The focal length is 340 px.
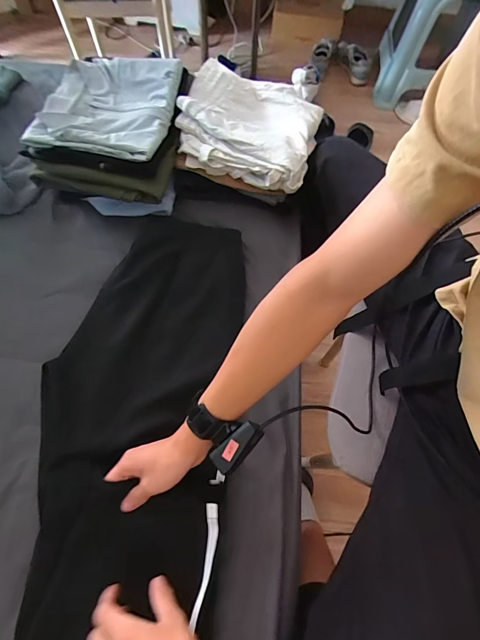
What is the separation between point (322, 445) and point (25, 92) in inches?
48.45

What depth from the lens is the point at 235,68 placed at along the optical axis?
5.008 feet

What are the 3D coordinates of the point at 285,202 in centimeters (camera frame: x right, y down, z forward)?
(9.4, -24.2, 71.3)

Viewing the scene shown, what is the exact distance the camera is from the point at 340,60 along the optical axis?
161.6 centimetres

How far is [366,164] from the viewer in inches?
25.54

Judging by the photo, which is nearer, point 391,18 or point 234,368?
point 234,368

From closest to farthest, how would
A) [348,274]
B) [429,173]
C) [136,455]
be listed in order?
[429,173]
[348,274]
[136,455]

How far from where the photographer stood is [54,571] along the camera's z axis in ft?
1.487

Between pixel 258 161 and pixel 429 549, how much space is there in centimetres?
66.0

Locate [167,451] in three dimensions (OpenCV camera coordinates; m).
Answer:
(-0.094, 0.171, 0.446)

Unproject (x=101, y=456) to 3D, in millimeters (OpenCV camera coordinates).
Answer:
(-208, 204, 517)

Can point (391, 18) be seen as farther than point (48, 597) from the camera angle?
Yes

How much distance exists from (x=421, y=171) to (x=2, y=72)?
1.137 meters

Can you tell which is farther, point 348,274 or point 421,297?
point 421,297

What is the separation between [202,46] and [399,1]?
3.091 ft

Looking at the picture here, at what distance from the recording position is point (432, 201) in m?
0.249

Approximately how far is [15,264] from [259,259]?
0.475 meters

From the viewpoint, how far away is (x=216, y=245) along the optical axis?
65.2cm

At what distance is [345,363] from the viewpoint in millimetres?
618

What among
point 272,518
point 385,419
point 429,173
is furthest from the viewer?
point 385,419

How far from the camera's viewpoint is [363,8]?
58.70 inches

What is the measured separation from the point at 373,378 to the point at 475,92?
1.566ft

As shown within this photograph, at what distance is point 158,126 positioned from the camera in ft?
2.140
